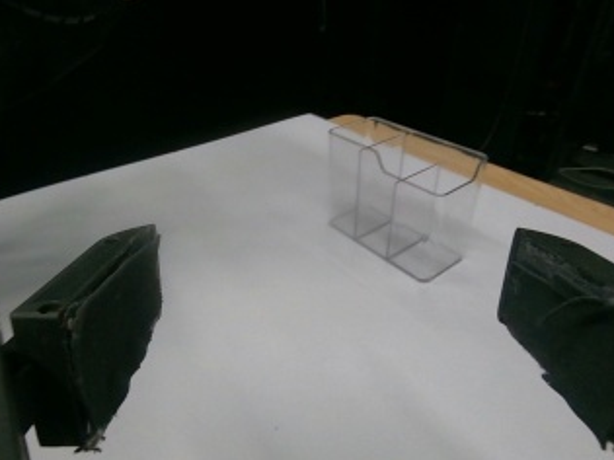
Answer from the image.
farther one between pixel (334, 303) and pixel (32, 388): pixel (334, 303)
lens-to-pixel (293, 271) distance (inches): 15.0
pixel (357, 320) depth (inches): 13.1
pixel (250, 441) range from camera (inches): 9.9
